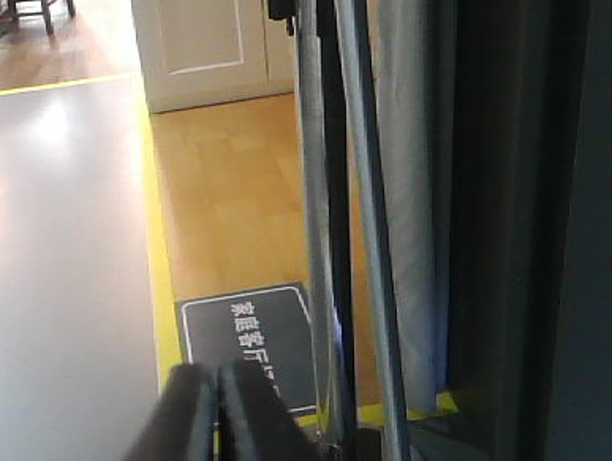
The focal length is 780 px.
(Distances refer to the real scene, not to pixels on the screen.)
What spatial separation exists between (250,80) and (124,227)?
132.3cm

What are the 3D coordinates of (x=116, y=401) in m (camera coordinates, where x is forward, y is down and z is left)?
(1.420, 0.320, 0.353)

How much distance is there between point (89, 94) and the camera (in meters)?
3.028

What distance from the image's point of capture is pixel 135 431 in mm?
1350

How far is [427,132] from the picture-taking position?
1063 millimetres

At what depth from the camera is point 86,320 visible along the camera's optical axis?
1.665 metres

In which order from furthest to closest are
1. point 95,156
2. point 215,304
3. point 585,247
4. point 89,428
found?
1. point 95,156
2. point 215,304
3. point 89,428
4. point 585,247

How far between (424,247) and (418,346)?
21.9cm

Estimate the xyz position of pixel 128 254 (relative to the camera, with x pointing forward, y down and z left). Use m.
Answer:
(1.912, 0.061, 0.445)

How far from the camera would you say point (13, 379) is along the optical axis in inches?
59.10

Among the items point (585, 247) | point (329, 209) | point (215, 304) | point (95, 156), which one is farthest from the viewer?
point (95, 156)

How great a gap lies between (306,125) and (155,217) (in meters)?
1.215

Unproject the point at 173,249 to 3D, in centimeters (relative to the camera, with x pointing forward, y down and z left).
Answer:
(205.4, 5.3, 35.6)

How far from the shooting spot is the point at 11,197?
2266mm

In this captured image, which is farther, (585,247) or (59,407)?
(59,407)

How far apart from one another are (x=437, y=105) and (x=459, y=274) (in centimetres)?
32.9

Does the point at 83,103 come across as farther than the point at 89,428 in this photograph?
Yes

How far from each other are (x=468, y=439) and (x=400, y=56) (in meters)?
0.690

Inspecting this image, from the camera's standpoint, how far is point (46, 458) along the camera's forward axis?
1305 millimetres

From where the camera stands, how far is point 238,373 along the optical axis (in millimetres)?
109

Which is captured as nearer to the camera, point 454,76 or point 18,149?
point 454,76

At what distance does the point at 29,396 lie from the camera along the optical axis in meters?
1.453

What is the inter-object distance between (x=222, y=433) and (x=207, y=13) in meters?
3.037
